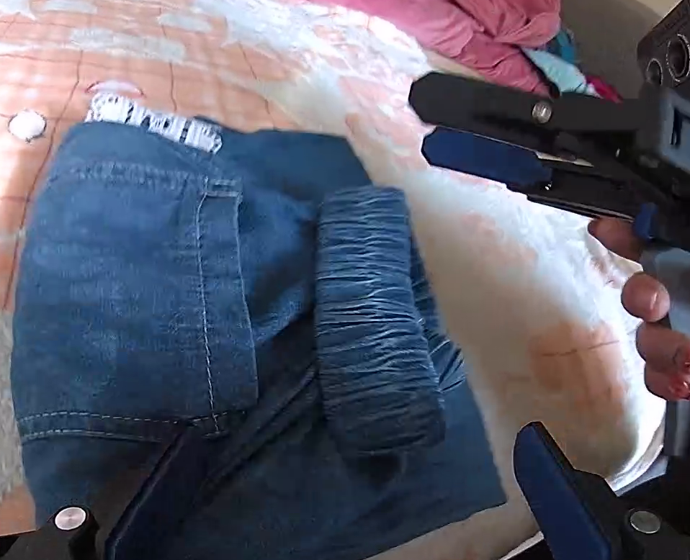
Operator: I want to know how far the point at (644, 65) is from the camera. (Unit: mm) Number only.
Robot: 165
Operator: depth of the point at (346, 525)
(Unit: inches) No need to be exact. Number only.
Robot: 5
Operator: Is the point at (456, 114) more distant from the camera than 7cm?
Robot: yes
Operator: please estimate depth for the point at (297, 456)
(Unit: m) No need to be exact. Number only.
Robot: 0.13
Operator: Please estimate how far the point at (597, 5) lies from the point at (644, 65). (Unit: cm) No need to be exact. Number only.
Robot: 164
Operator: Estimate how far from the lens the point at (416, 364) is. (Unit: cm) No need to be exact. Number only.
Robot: 13
